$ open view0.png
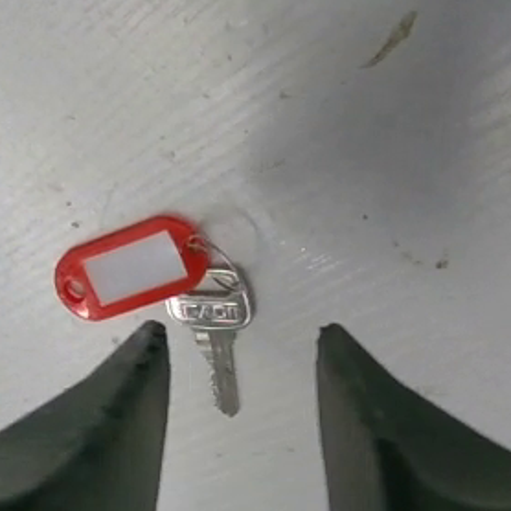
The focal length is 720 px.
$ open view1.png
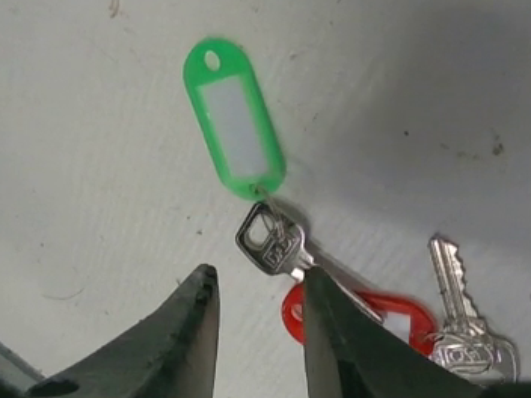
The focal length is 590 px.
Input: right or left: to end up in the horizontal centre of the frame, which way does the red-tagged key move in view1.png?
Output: Left
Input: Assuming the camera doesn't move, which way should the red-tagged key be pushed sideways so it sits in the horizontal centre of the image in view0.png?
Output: Right
